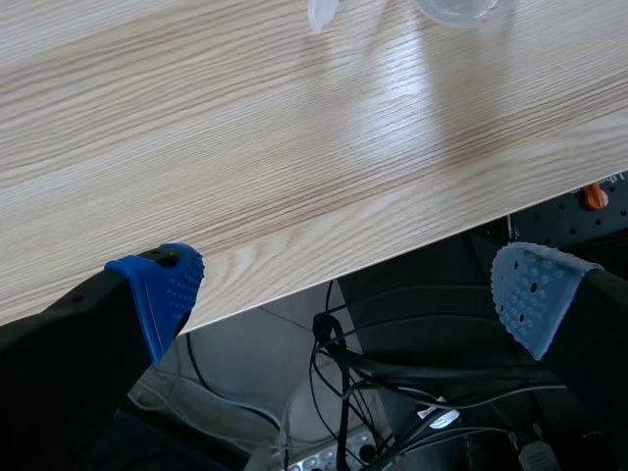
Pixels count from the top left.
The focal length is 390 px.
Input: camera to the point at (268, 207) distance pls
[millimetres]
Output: 228
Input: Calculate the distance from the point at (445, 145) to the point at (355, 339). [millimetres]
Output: 281
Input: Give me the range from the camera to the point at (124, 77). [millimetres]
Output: 243
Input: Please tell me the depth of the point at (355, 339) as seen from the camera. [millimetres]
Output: 449
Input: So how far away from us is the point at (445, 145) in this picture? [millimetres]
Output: 227
